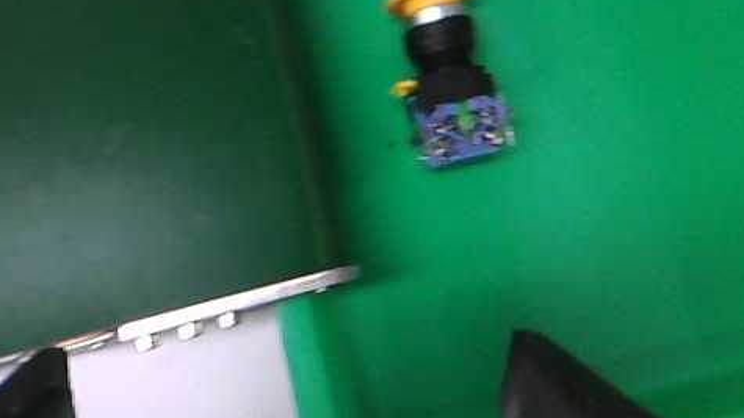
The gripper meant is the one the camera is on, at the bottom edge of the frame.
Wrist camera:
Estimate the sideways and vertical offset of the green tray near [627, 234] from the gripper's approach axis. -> 13.9 cm right and 6.0 cm down
